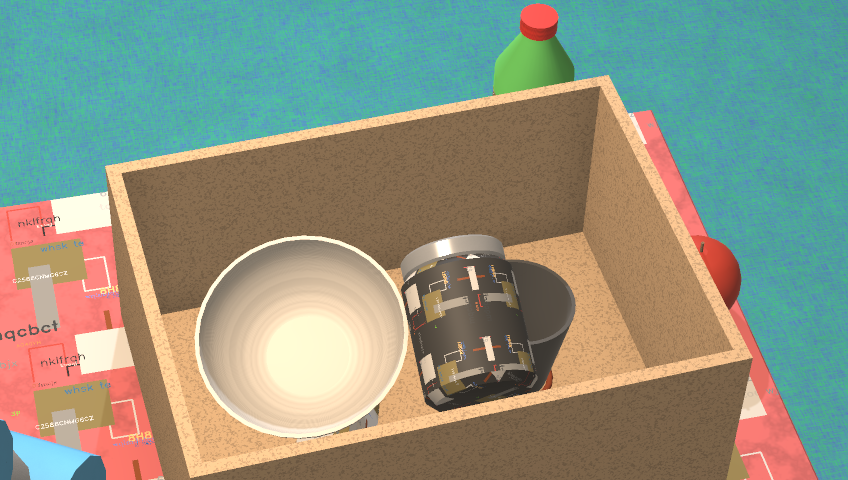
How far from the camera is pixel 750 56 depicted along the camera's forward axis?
307.6 centimetres

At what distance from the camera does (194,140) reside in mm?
2929

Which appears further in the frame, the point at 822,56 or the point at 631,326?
the point at 822,56

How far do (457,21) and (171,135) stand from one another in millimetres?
456

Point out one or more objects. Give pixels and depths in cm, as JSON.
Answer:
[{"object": "bowl", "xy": [301, 337], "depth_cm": 162.5}]

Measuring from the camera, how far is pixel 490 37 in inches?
121.55

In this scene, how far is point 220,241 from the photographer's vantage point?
1718 millimetres

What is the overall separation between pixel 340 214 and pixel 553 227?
7.65 inches

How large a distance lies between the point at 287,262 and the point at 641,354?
0.309 meters

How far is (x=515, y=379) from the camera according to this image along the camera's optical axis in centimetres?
152.6

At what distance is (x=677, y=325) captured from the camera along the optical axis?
1.642 metres

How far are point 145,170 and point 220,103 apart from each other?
4.424 feet

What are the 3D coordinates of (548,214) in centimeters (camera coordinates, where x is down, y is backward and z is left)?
(-2.1, -180.8, -10.3)

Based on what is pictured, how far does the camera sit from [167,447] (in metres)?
1.571

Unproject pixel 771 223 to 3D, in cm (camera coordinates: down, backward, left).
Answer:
(-2.2, -285.6, -45.3)

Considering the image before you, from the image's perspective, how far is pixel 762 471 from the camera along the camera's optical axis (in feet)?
5.494

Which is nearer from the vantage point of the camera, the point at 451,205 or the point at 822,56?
the point at 451,205
